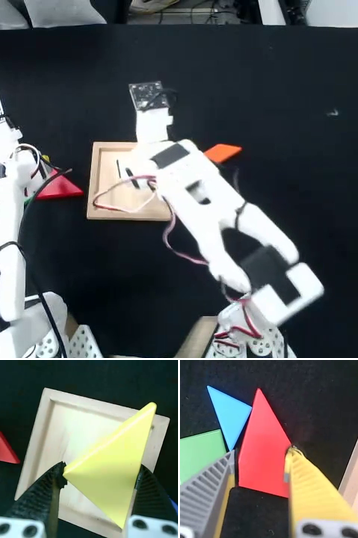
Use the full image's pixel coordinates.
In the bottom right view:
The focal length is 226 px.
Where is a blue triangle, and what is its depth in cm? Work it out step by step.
Pixel: (228, 413)
Endpoints: (217, 418), (251, 406)
Apparent span = √((251 - 217)² + (418 - 406)²) = 36 px
Real span ≈ 2.4 cm
Depth = focal length · real span / apparent span = 226 · 2.4 / 36 = 15.1 cm
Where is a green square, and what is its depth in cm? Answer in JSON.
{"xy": [197, 454], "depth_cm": 15.2}
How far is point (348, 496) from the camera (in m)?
0.162
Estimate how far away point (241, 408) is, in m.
0.154
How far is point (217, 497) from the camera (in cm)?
9.4
